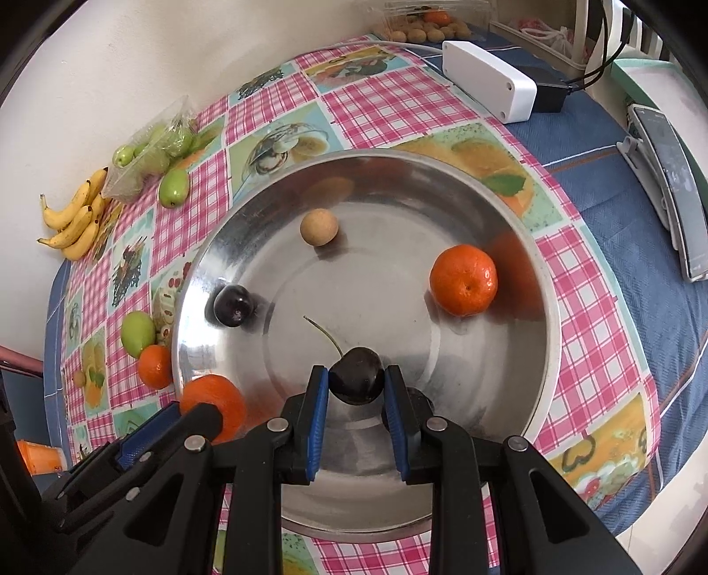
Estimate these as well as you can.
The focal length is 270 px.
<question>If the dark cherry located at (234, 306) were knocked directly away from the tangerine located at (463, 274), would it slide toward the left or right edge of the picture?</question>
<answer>Left.</answer>
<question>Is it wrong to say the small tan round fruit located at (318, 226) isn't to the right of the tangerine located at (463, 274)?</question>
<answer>No.</answer>
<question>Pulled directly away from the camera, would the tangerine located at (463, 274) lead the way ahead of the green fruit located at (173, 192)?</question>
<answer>No.</answer>
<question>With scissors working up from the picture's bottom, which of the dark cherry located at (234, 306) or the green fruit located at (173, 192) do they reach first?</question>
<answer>The dark cherry.</answer>
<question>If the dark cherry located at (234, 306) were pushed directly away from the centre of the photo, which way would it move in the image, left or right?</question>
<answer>Left.</answer>
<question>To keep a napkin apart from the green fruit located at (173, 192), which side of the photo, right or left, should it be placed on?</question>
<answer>Right.</answer>
